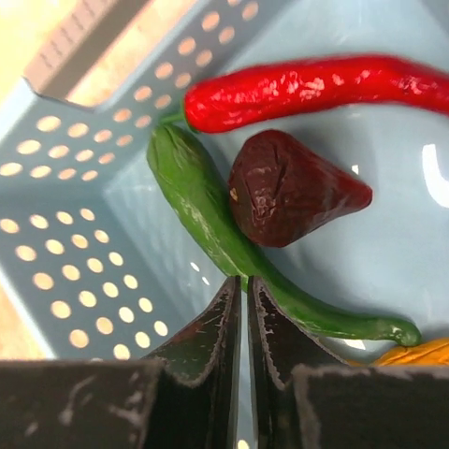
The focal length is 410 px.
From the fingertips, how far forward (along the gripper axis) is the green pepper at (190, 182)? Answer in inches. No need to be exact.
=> 2 inches.
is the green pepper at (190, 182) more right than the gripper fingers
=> No.
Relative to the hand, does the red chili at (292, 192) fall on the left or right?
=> Right.
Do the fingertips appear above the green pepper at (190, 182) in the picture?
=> No.
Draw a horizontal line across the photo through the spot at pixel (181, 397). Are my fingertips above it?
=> Yes.
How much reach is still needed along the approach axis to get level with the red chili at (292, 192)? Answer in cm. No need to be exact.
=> 4 centimetres.
